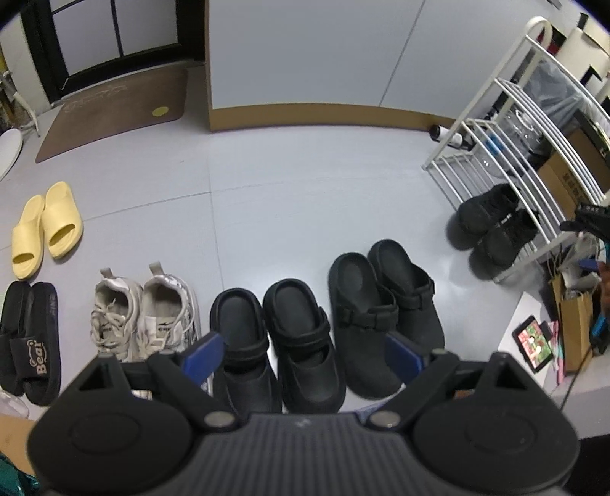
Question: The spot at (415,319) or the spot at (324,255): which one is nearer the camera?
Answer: the spot at (415,319)

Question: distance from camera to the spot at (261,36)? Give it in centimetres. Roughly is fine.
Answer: 45 cm

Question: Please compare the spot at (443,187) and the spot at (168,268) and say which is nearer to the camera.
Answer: the spot at (168,268)

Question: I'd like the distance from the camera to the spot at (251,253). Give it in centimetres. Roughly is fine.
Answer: 58 cm

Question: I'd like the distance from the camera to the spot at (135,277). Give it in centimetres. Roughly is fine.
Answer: 51 cm

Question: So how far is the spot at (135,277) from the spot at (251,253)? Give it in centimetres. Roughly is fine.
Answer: 26 cm

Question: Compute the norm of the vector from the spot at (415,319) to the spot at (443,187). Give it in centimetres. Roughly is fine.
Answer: 50 cm

